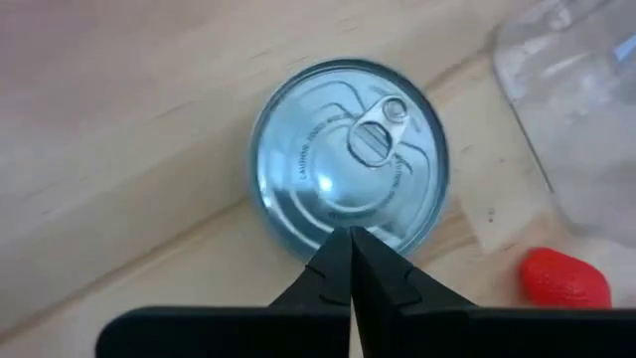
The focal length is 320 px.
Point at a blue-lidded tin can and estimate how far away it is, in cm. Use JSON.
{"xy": [347, 158], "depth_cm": 13.2}
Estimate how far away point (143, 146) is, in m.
0.137
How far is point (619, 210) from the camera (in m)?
0.208
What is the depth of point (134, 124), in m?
0.136
